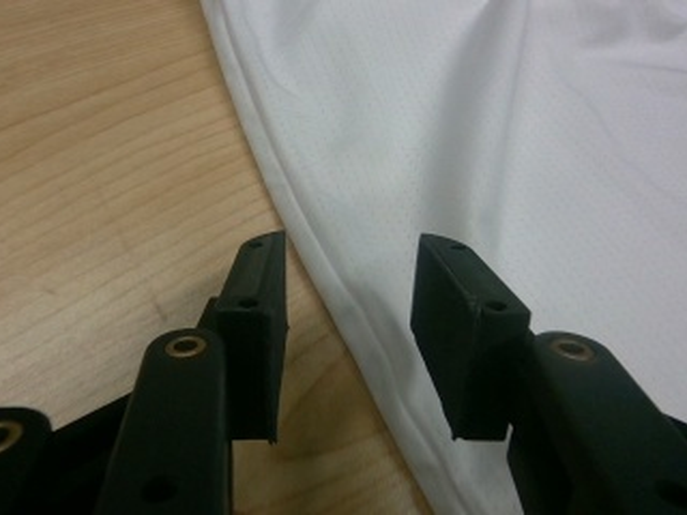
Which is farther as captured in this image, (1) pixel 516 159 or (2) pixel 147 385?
(1) pixel 516 159

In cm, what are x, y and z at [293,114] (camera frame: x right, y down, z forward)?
(-1.7, -4.7, 15.2)

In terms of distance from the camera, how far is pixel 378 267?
0.431 feet

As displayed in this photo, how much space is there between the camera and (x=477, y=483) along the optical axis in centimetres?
9.5

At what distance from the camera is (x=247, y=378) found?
0.075 meters

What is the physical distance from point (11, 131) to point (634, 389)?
0.161 meters

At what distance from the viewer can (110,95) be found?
0.143 m

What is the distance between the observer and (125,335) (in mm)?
111

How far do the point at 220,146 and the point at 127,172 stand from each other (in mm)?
28

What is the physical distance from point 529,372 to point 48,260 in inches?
4.49

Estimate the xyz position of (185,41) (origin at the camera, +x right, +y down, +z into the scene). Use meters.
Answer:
(-0.056, -0.076, 0.160)

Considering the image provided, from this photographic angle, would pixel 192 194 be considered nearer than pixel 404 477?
No

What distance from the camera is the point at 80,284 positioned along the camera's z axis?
0.114 metres

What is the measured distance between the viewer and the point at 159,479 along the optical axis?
0.155 ft

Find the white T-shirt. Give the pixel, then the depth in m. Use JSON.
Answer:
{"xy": [539, 159], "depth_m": 0.162}

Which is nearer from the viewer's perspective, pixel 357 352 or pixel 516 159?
pixel 357 352

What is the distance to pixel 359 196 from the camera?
141 mm
